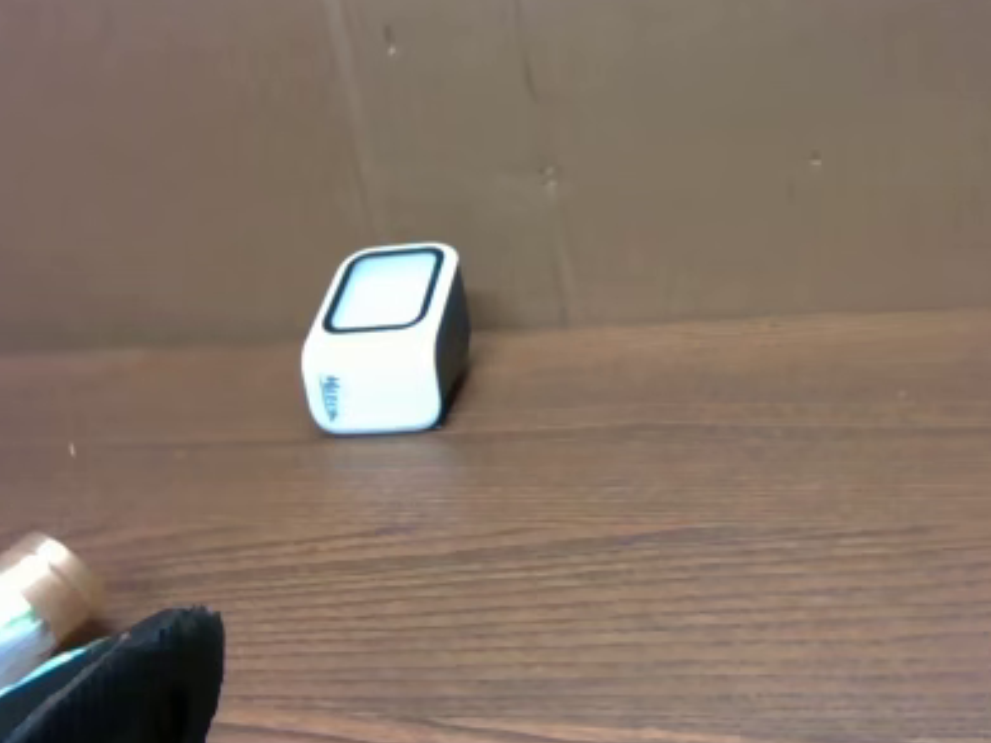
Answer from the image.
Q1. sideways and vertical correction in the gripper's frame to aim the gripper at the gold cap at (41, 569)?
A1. left: 24.8 centimeters, then down: 16.0 centimeters

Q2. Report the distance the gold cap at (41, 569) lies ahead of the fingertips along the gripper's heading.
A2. 20.9 centimeters

